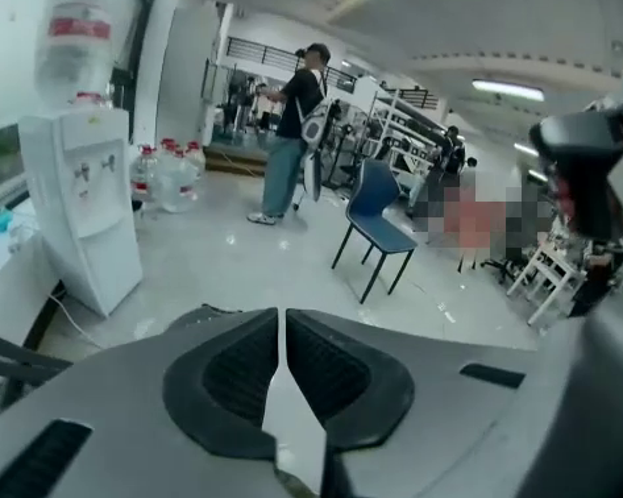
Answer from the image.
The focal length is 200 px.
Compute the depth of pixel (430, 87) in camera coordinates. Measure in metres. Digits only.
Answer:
3.383
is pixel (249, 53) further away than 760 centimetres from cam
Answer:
No.
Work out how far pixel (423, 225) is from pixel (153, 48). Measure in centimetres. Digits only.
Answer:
415.4
